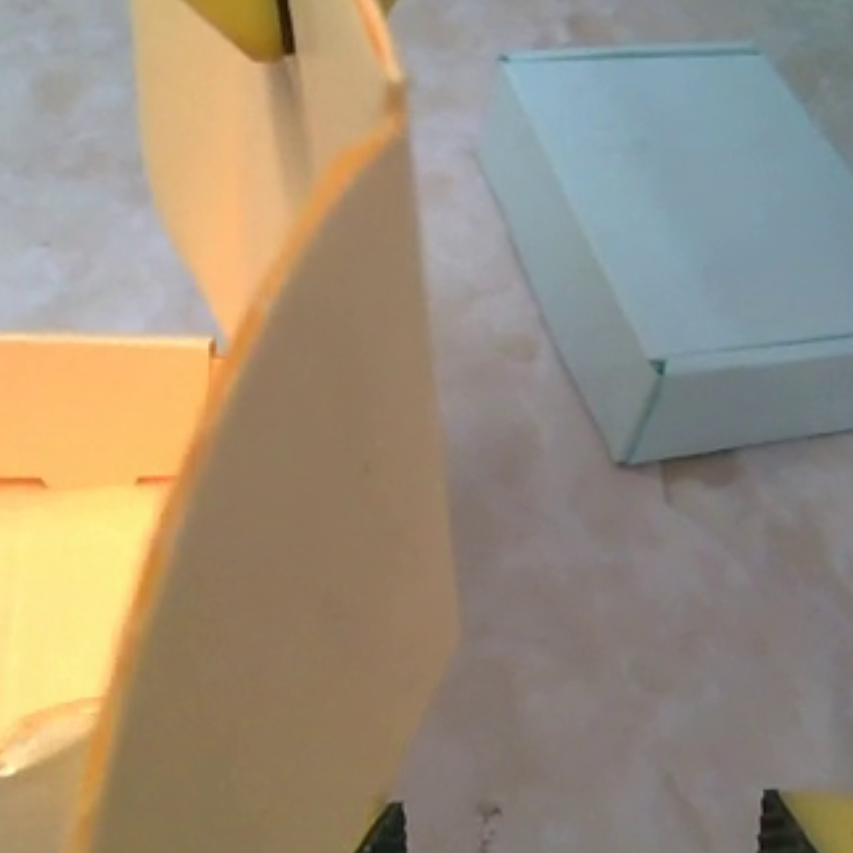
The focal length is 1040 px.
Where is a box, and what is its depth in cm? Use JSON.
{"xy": [730, 297], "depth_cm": 29.5}
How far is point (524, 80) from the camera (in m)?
0.345
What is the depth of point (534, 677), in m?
0.260
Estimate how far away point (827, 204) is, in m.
0.330
